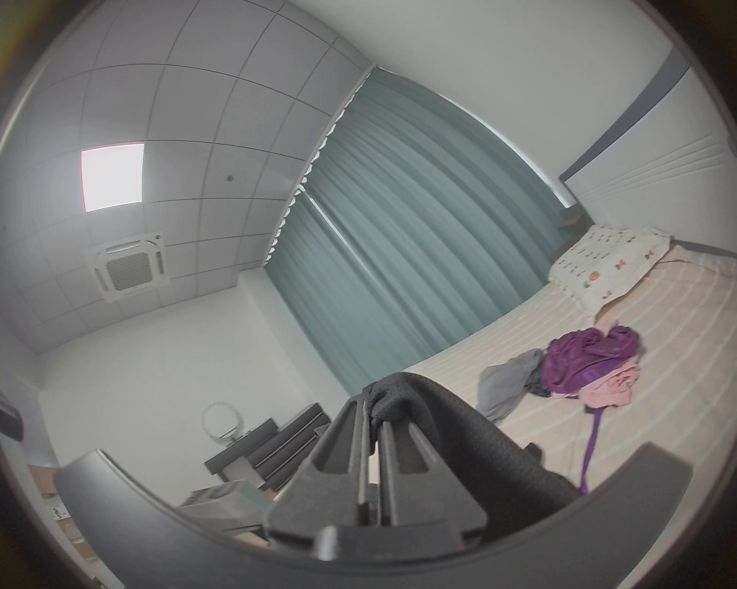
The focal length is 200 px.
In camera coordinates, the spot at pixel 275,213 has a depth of 250.2 cm.
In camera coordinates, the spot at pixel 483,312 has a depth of 154.4 cm.
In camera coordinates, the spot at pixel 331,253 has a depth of 229.6 cm.
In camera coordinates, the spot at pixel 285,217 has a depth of 262.9 cm.
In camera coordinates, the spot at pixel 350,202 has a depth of 197.2 cm.
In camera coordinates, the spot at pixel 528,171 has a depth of 106.4 cm.
